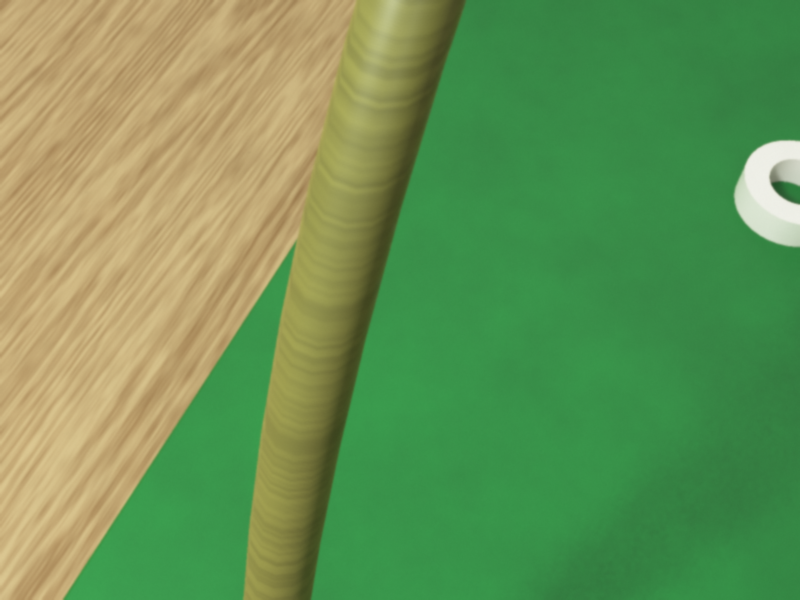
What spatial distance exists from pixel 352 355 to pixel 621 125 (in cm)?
49.0

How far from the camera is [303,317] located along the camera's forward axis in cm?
17.1

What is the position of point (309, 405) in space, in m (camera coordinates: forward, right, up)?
(0.181, -0.015, -0.017)

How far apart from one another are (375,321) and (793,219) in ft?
0.74

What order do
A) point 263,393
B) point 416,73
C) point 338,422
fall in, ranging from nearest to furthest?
1. point 416,73
2. point 338,422
3. point 263,393

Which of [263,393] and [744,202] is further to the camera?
[744,202]

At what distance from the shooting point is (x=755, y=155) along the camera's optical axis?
1.973 feet

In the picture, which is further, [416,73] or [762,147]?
[762,147]

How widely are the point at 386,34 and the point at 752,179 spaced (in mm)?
486

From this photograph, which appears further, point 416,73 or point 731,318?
point 731,318

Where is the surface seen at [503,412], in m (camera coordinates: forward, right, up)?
(0.532, 0.050, -0.054)

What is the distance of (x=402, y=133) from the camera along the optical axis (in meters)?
0.15

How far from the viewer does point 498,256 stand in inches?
22.92

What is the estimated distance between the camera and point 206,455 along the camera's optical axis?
0.51 meters

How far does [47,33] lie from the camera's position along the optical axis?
5.248 ft

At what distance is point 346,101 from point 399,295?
415 mm

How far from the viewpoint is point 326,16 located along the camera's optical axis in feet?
5.38

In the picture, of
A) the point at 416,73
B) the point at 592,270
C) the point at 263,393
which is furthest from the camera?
the point at 592,270

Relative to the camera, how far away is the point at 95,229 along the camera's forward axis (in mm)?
1413

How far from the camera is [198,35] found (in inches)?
63.32

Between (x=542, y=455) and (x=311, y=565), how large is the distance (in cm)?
31.6

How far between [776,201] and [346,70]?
0.48 m

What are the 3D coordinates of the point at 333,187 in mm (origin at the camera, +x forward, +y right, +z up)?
(158, -9, 16)
